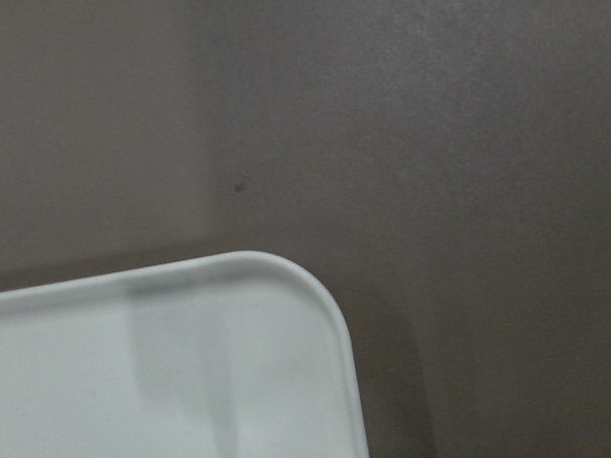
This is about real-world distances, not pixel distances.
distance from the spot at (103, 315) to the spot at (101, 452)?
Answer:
53 mm
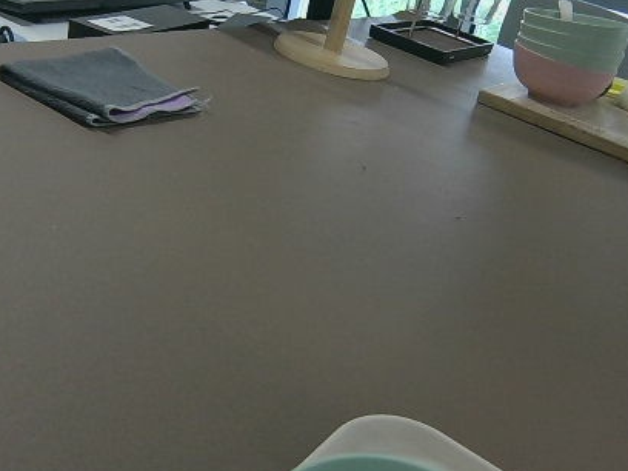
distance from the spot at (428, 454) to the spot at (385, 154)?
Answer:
377 mm
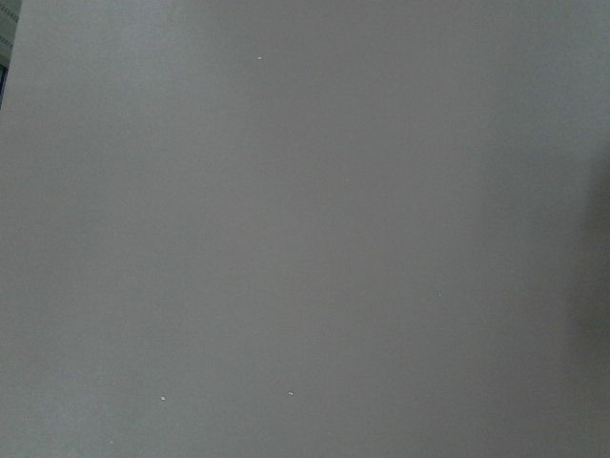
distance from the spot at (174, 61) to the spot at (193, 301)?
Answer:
216 mm
